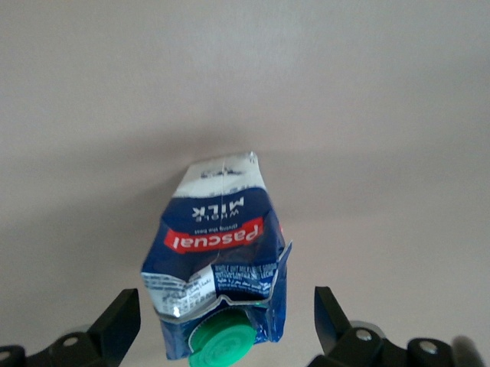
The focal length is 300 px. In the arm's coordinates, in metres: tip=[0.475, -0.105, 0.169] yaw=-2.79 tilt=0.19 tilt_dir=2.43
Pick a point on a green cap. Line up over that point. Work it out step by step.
Green cap: at (223, 338)
Spot straight below the gripper: (227, 292)
Gap right in the picture ≈ -0.004 m
Gap up in the picture ≈ -0.001 m
Picture right, in the arm's axes = (cos(yaw), sin(yaw)) = (cos(-2.79), sin(-2.79)) = (-0.939, -0.344)
Picture up, in the arm's axes = (-sin(yaw), cos(yaw)) = (0.344, -0.939)
Move = gap right · picture right + gap up · picture up = -0.004 · (-0.939, -0.344) + (-0.001) · (0.344, -0.939) = (0.003, 0.002) m
Target = tip + move = (0.475, -0.105) + (0.003, 0.002) = (0.478, -0.103) m
Length of the move = √(0.003² + 0.002²) = 0.004 m
Already lined up (within 0.02 m)? 0.004 < 0.02, so yes
